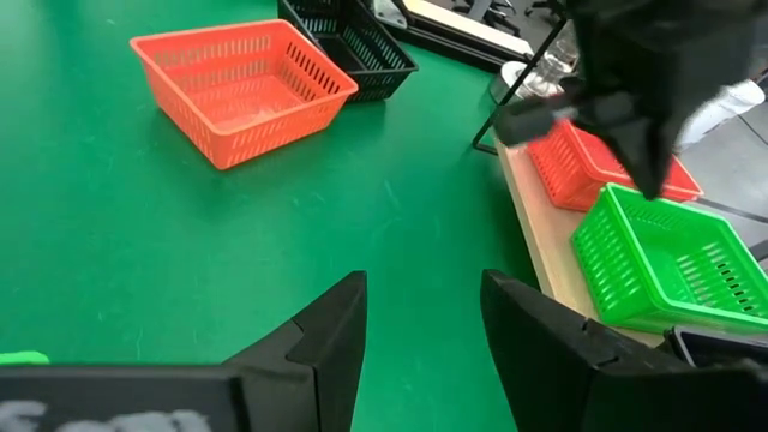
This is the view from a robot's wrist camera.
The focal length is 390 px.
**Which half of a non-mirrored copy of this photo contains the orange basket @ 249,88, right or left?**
left

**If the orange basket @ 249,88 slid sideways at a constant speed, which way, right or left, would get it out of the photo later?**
right

